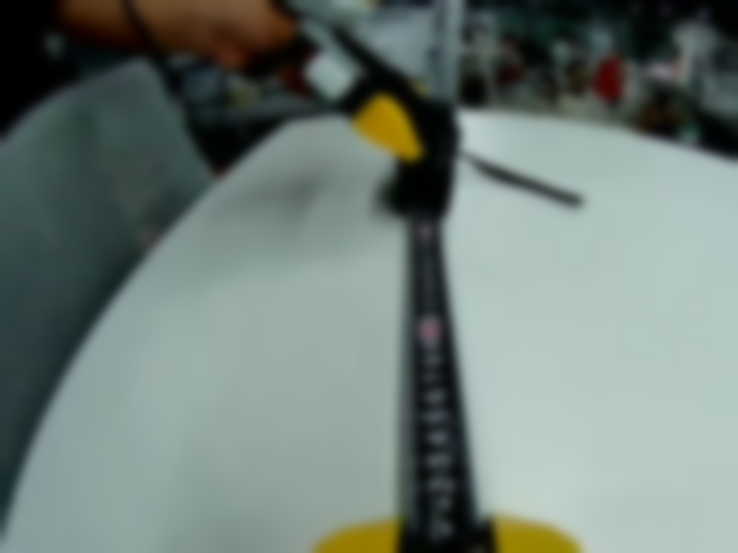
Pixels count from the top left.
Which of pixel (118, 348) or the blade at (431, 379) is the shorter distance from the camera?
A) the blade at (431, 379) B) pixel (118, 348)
A)
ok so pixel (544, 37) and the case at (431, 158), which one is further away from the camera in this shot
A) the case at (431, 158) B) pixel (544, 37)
B)
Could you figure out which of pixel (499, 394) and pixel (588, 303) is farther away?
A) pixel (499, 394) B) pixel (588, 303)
B)
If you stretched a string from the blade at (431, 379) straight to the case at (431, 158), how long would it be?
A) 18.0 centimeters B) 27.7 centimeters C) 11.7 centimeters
A)
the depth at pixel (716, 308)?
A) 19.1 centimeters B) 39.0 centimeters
A)
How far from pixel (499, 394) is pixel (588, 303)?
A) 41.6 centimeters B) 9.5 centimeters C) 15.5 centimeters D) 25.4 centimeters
B)
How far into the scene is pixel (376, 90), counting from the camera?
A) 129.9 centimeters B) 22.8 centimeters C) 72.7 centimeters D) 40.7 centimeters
B)
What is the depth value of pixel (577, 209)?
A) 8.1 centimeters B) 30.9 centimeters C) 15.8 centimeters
B)
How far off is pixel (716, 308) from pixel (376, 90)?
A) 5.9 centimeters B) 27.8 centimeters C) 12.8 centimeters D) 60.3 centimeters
B)
